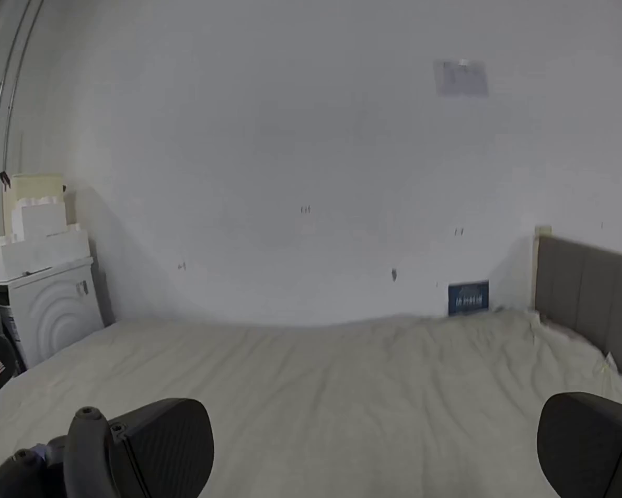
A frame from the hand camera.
- Guess how far the surface at column 324, row 153 is from the lens.
- 114.2 cm
- Give the depth of the surface at column 250, row 452 relative to the camera.
- 51.0 cm
- Work out which of the surface at column 363, row 57 and the surface at column 615, row 300 is closer to the camera.
- The surface at column 615, row 300
- What distance is the surface at column 431, row 264 from the camera at?
- 110.8 cm
- In this image, which is closer: the surface at column 171, row 247 or the surface at column 612, row 394?
- The surface at column 612, row 394
- What's the spatial distance between the surface at column 612, row 394 and the surface at column 615, row 300?
- 24.4 cm
